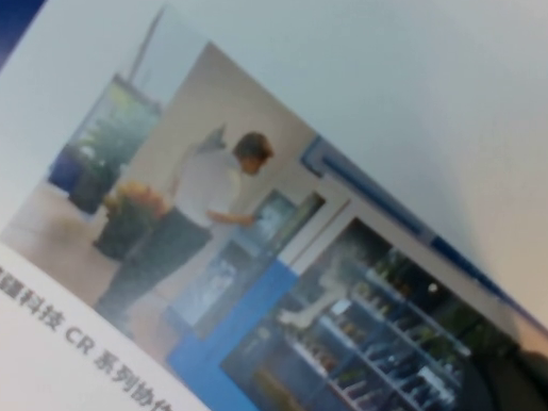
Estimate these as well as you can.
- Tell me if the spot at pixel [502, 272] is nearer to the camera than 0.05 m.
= No
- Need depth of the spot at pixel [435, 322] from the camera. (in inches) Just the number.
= 5
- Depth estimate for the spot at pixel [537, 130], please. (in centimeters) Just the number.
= 12
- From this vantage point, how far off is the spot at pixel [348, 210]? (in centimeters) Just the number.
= 12
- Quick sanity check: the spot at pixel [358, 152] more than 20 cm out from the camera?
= No
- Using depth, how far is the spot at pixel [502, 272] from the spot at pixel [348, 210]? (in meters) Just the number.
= 0.03
